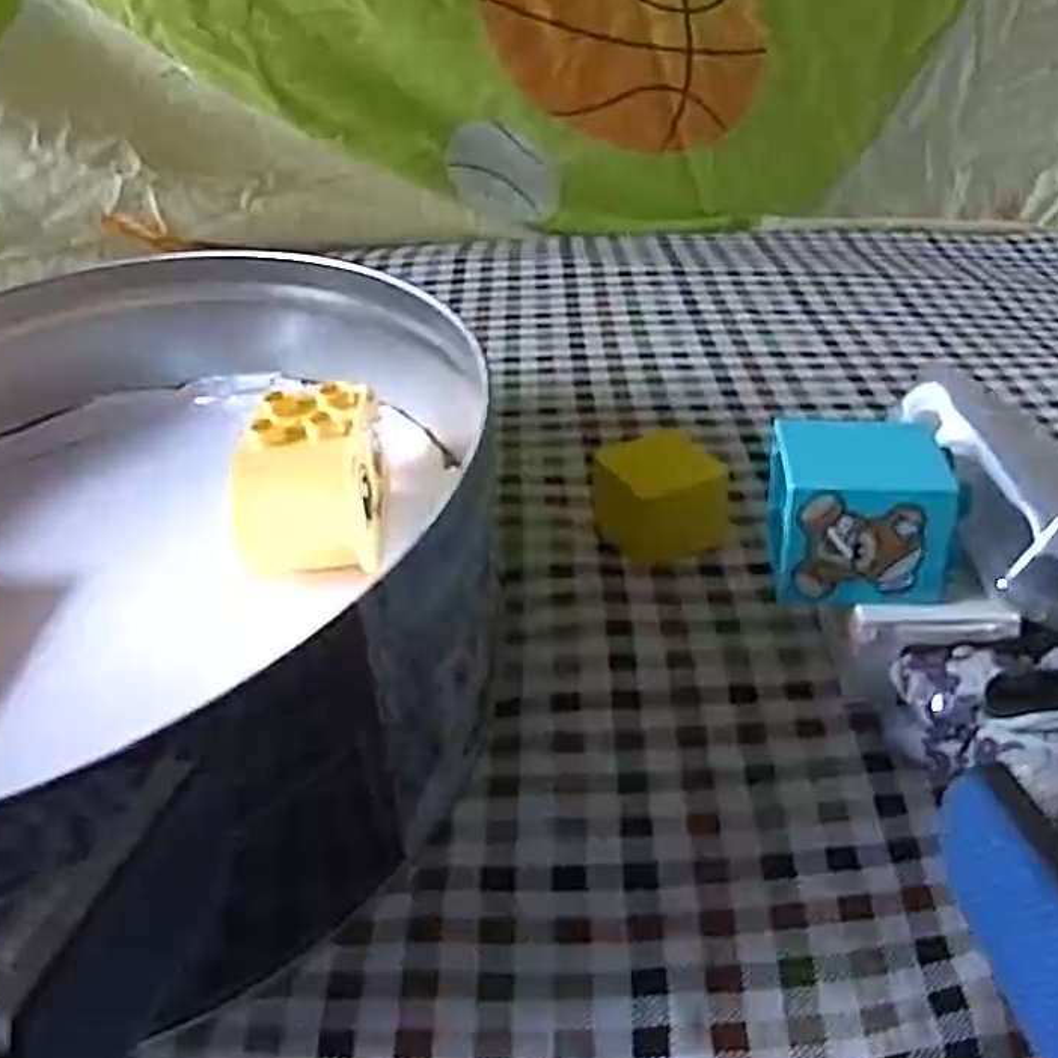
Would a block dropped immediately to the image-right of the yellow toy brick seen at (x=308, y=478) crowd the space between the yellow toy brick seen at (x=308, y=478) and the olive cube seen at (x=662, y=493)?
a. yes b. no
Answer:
a
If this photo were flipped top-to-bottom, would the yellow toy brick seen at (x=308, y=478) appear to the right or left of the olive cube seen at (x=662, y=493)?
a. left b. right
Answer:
a
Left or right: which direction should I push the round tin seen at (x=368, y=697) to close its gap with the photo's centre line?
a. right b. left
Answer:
a
